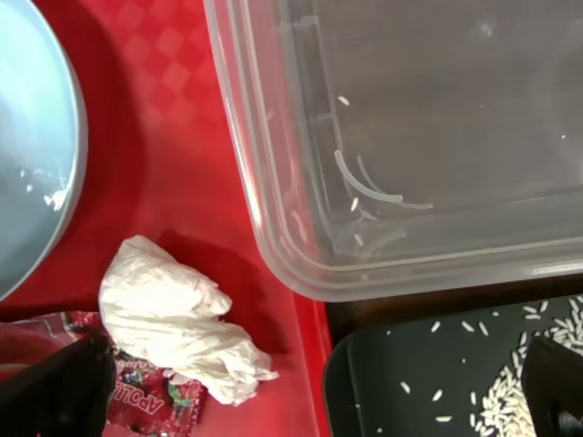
> How wide does the white tissue wad at x=162, y=303 measure? Report lengths in meters. Number only.
0.042
> How long is the white tissue wad at x=162, y=303 physically? Report lengths in meters. Number only.
0.086
